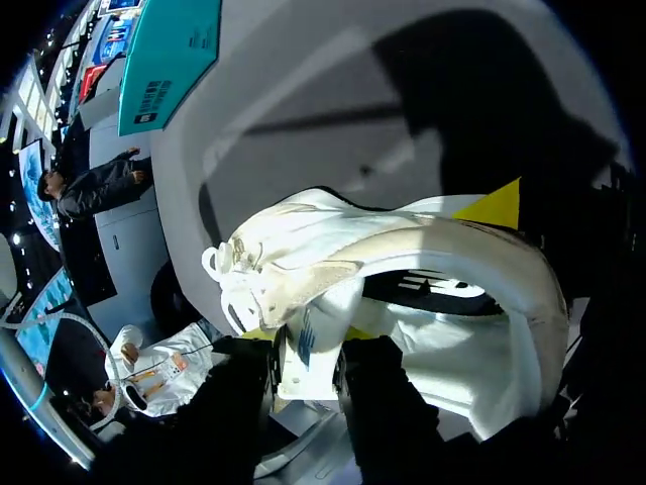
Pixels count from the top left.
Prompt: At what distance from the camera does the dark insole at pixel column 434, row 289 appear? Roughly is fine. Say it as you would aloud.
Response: eleven centimetres

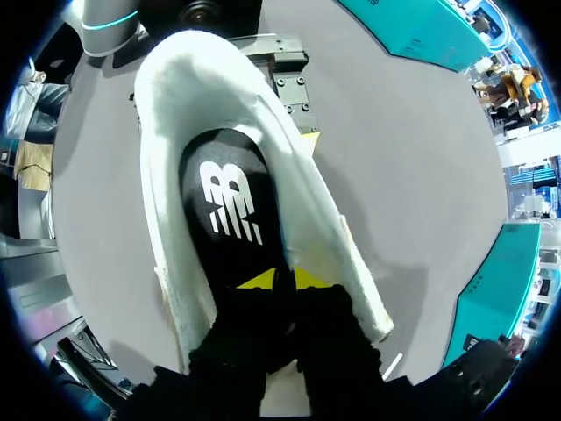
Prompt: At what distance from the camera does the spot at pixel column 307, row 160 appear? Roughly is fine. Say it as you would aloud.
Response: seven centimetres

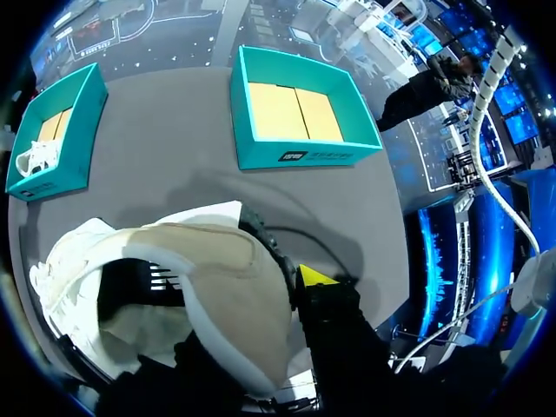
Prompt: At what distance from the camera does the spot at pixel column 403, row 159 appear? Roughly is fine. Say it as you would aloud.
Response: two hundred twenty-three centimetres

